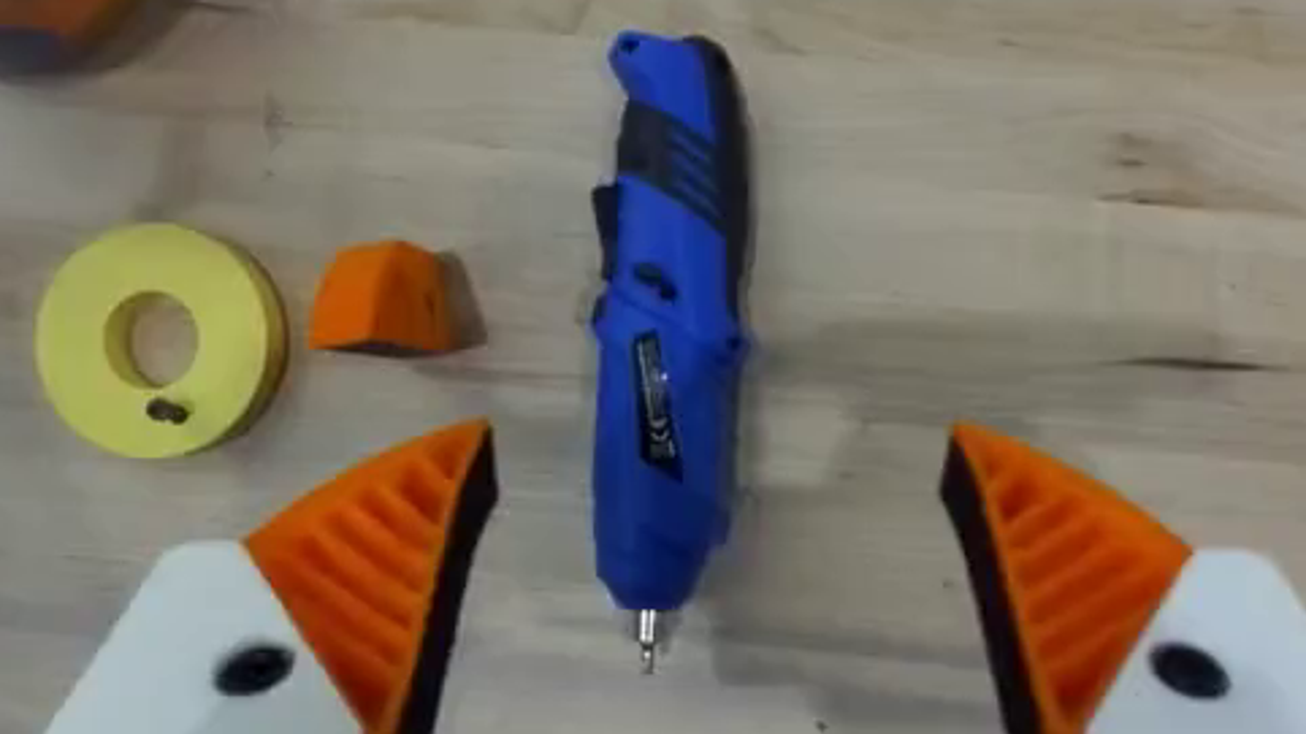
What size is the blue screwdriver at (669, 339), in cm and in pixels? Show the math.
Real span ≈ 22.5 cm
Edge pixels: (663, 648), (675, 39)
Span in pixels = sqrt((675 - 663)^2 + (648 - 39)^2) = 609 px
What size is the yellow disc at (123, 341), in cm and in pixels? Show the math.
Real span ≈ 9.4 cm
Edge pixels: (36, 341), (285, 341)
Span in pixels = 285 - 36 = 249 px
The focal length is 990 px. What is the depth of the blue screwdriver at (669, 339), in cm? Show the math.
Depth = focal length * real span / span in pixels = 990 * 22.5 / 609 = 36.6 cm
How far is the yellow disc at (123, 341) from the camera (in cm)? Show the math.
Depth = focal length * real span / span in pixels = 990 * 9.4 / 249 = 37.4 cm
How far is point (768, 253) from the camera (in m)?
0.380
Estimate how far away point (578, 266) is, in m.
0.383
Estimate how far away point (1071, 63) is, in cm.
37.6
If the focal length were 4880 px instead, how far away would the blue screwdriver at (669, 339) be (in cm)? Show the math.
Depth = focal length * real span / span in pixels = 4880 * 22.5 / 609 = 180.3 cm
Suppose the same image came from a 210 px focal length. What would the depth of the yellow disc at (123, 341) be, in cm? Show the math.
Depth = focal length * real span / span in pixels = 210 * 9.4 / 249 = 7.9 cm
